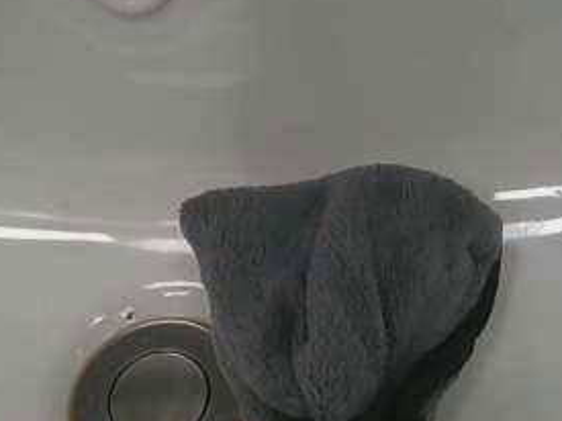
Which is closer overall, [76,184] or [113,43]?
[113,43]

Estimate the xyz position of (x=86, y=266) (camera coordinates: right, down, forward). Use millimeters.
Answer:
(-70, 20, 286)

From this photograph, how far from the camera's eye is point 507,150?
254 mm

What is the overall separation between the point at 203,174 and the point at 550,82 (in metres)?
0.12

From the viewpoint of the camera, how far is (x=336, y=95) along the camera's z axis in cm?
25.4

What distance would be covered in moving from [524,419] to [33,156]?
0.607 ft

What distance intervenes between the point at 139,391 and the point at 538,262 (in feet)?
0.45

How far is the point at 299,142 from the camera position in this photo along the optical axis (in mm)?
265

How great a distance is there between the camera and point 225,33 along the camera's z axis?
0.810 ft

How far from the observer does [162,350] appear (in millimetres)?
271

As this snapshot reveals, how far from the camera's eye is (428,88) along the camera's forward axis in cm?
24.8

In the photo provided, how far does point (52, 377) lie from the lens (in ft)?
0.89

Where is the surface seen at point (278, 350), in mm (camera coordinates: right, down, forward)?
(0, 33, 185)

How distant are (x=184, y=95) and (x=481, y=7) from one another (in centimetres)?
9.6

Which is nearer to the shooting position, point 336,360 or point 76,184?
point 336,360

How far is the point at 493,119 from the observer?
0.819ft

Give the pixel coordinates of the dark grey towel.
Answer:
(340, 285)

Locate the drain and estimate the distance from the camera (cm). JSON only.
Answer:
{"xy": [150, 397], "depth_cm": 26.2}
